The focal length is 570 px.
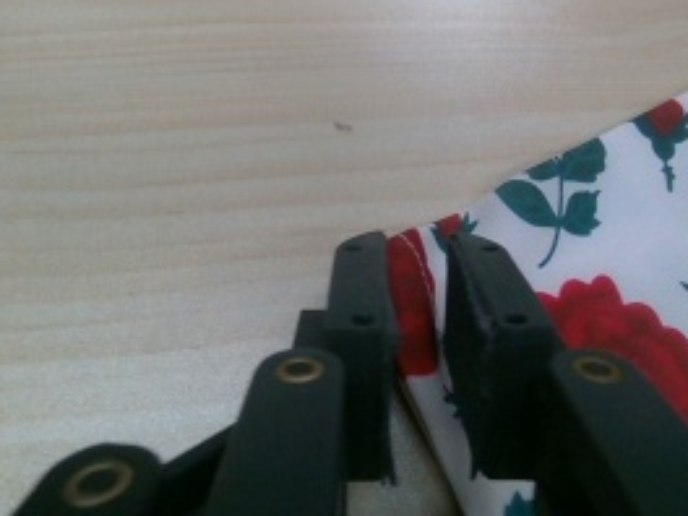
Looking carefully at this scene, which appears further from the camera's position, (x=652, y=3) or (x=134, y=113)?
(x=652, y=3)

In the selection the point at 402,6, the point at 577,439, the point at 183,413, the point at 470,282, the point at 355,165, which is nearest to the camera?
the point at 577,439

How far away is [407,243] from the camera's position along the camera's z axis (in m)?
0.111

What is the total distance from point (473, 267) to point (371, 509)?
1.86 inches

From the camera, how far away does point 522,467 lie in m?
0.076

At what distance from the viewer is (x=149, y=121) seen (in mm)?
133

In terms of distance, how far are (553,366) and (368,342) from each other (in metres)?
0.023

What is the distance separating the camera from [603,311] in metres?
0.117

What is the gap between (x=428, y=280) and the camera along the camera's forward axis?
0.100 m

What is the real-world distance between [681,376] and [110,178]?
0.128 metres

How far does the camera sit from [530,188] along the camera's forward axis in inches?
5.10

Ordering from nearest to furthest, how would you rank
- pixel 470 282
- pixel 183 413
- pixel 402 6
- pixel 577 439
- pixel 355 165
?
pixel 577 439 → pixel 470 282 → pixel 183 413 → pixel 355 165 → pixel 402 6

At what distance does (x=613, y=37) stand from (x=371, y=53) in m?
0.070

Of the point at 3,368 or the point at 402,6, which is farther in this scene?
the point at 402,6

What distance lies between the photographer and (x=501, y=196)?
0.421 feet

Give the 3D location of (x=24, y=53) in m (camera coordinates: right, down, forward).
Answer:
(-0.079, -0.051, 0.140)

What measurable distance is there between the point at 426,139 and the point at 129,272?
0.073 metres

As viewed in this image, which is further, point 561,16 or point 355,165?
point 561,16

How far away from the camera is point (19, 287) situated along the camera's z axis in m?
0.114

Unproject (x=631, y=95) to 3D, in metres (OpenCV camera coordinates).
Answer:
(0.076, -0.043, 0.146)

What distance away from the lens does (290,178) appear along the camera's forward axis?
0.128m

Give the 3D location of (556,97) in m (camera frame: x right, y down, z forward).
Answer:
(0.055, -0.042, 0.144)

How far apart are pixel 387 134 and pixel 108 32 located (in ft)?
0.251
